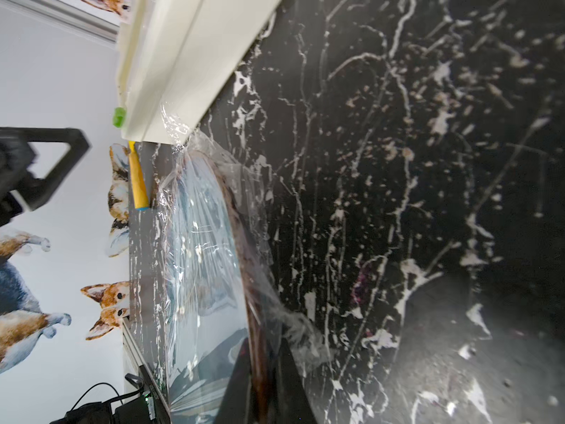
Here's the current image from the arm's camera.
* **the spot at pixel (490, 105) z distance from camera:** 10.6 centimeters
* **camera-to-spot at pixel (44, 202) distance:** 17.3 centimeters
* **viewer distance to the spot at pixel (381, 372):** 13.9 centimeters
* **the spot at pixel (326, 367) camera depth:** 16.6 centimeters
* **more distant: the spot at pixel (85, 200) or the spot at pixel (452, 196):** the spot at pixel (85, 200)
* **the spot at pixel (511, 370) observed depth:** 10.2 centimeters
